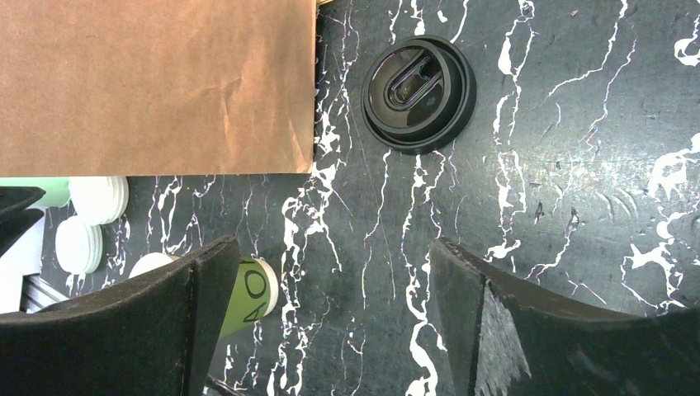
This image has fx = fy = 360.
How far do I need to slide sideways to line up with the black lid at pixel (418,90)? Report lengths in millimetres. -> Should be 59 mm right.
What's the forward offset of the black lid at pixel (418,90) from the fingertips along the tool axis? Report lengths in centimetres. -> Something like 14.6 cm.
